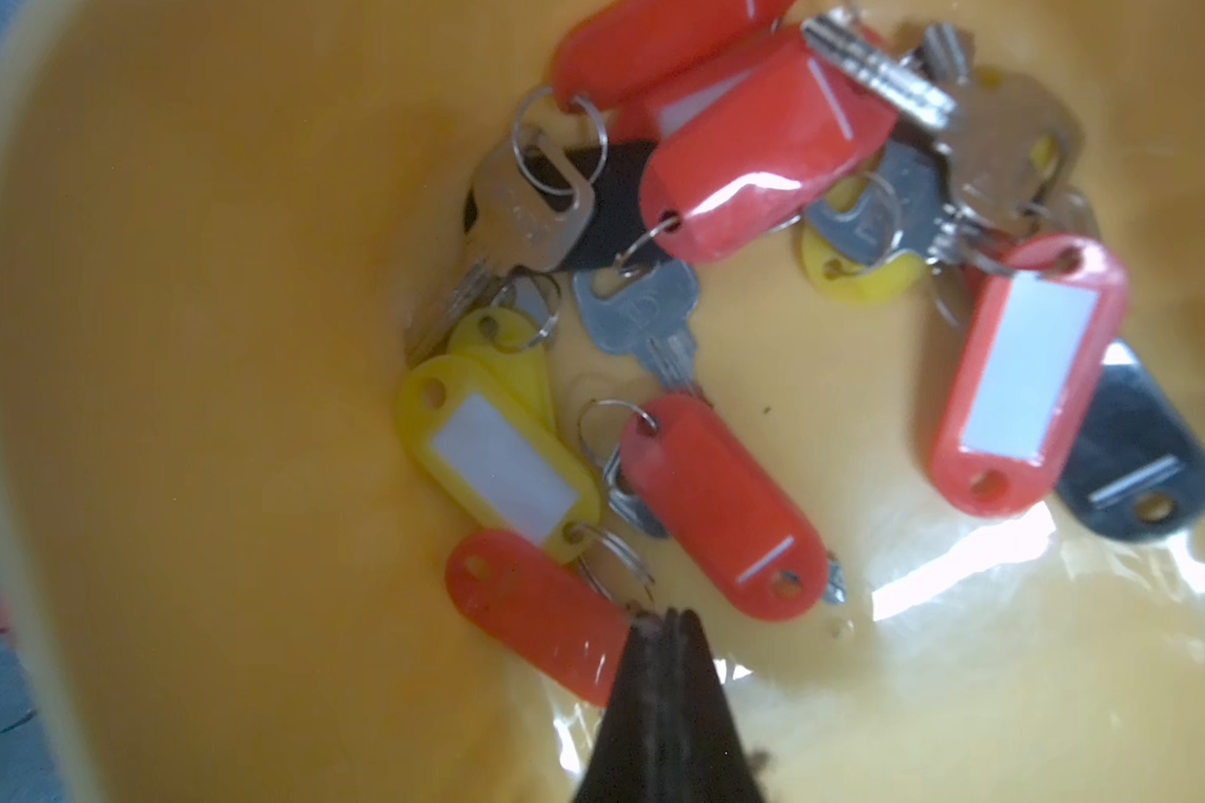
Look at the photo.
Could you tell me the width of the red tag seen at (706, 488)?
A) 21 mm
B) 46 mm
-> A
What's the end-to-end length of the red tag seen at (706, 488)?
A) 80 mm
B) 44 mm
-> B
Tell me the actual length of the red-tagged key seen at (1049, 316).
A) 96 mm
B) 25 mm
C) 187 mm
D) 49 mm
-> D
